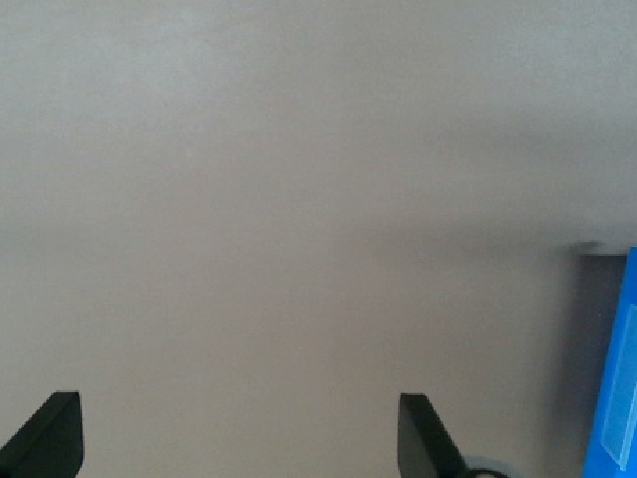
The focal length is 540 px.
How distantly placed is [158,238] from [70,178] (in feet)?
0.359

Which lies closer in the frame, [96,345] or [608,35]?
[608,35]

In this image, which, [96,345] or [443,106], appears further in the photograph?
[96,345]

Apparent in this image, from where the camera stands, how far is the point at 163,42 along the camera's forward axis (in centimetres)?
49.2

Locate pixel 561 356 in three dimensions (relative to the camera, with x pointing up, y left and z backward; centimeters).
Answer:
(-11.8, -24.3, -56.4)

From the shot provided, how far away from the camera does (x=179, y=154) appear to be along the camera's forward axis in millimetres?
520

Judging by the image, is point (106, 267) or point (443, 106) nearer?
point (443, 106)

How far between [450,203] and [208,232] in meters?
0.239

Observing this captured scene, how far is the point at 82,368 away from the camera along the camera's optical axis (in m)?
0.587

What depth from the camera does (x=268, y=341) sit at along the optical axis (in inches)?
22.43

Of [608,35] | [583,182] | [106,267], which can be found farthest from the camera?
[106,267]

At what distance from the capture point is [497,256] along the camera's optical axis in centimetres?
53.8

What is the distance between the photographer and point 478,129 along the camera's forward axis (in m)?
0.506

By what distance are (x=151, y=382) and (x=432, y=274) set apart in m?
0.325

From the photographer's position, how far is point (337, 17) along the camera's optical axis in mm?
482

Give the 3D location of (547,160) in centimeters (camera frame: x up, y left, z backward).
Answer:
(7.3, -21.0, -51.1)

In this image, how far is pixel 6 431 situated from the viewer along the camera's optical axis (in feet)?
2.011

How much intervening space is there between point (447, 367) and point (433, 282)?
0.310 feet

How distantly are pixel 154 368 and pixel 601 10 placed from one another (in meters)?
0.555

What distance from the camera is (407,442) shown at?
0.145 meters

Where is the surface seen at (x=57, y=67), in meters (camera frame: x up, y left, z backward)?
(0.167, 0.255, -0.500)

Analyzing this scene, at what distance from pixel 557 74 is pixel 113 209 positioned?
441 mm

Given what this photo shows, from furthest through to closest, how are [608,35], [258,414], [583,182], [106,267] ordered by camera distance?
[258,414]
[106,267]
[583,182]
[608,35]
